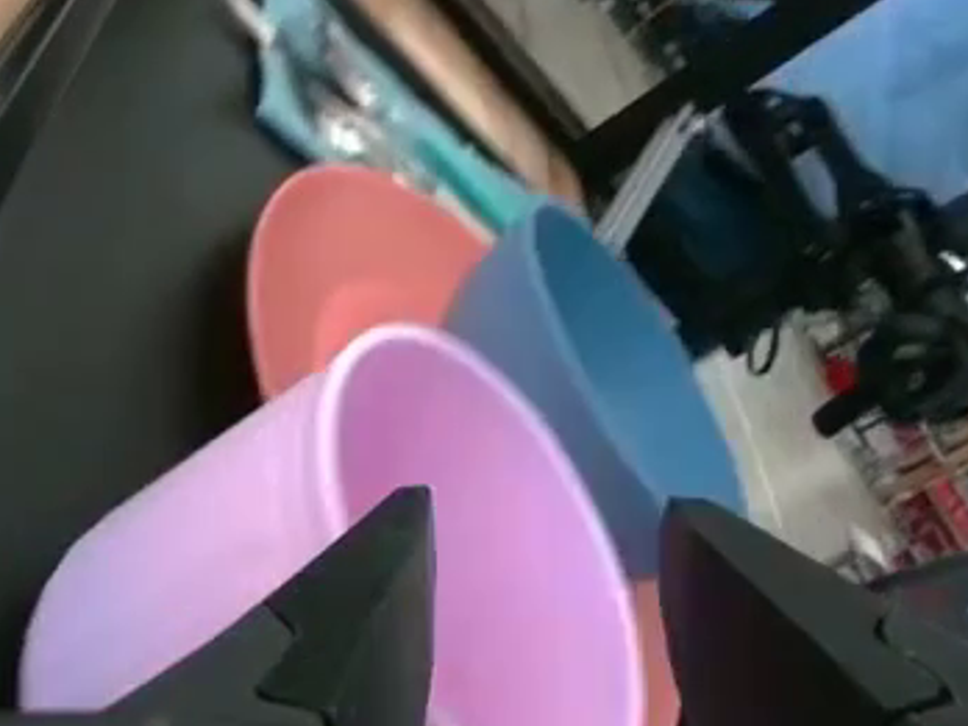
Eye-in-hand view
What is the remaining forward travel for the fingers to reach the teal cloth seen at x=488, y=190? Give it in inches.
15.7
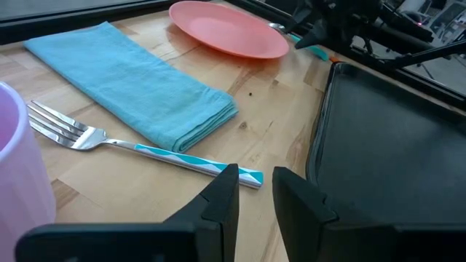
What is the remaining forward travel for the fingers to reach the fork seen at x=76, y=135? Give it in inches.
2.9
